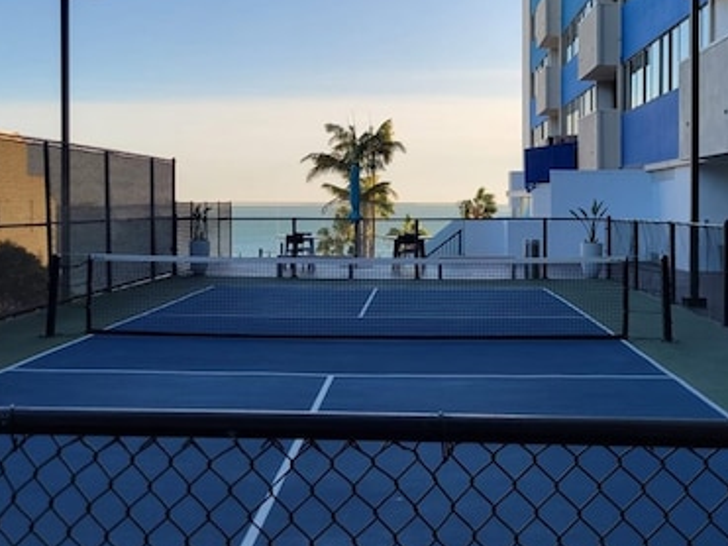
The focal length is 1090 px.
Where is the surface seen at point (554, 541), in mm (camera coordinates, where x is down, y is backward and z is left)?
(1733, -7188, -1232)

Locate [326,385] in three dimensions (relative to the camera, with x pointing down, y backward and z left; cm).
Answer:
(136, -1320, 45)

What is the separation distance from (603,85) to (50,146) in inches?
999

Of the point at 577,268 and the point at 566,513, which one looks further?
the point at 577,268

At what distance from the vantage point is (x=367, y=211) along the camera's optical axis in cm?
5891

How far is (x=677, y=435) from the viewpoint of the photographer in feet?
7.46

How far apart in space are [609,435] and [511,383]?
11261 mm

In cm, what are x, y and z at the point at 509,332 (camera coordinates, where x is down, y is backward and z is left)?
(100, -1849, -245)

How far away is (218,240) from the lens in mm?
34683

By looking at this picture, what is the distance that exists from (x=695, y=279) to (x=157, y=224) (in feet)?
47.9

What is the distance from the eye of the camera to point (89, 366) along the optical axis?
14626mm

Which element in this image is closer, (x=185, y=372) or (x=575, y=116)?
(x=185, y=372)

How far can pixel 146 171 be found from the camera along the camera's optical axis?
2799 cm

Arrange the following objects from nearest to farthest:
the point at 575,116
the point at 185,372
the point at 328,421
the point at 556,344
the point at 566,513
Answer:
1. the point at 328,421
2. the point at 566,513
3. the point at 185,372
4. the point at 556,344
5. the point at 575,116

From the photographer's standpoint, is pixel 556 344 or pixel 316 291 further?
pixel 316 291

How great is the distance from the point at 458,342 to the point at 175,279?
549 inches

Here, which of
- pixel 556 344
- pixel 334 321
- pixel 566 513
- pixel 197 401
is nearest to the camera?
pixel 566 513

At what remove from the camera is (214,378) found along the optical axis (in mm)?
13675

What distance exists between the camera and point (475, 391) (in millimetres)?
12834

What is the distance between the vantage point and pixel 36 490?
8304 millimetres

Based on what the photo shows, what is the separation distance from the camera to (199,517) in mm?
7718

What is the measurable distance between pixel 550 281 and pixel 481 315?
800cm

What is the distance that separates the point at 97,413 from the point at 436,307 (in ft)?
68.6
